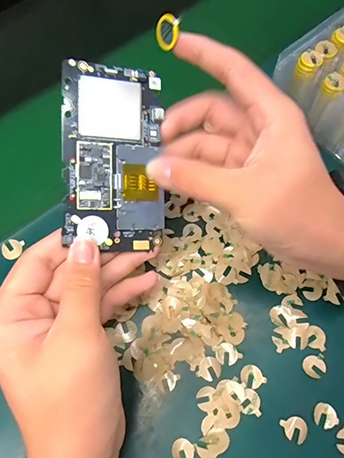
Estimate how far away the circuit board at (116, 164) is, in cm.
23.9
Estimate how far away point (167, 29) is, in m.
0.233
